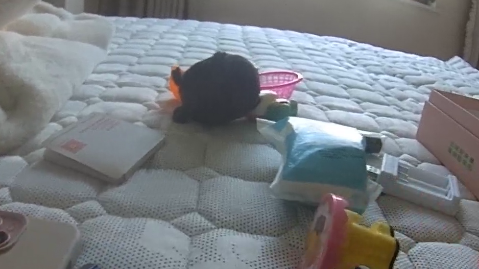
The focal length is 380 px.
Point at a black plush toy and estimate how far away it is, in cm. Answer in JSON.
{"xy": [219, 91], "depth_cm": 36.6}
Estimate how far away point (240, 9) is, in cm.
200.3
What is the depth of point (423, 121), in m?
0.417
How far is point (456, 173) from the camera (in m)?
0.347
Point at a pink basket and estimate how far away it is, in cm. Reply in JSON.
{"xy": [282, 81], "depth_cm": 49.7}
